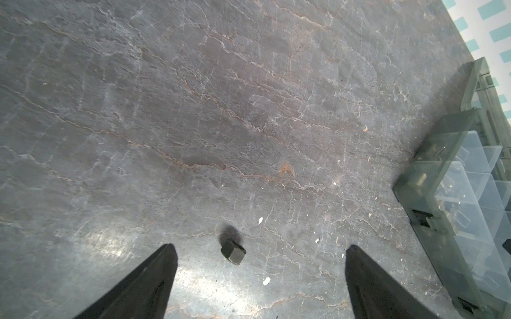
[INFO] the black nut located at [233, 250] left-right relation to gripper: left
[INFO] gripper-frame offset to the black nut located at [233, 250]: 0.8 inches to the left, 2.0 inches down and 1.7 inches forward
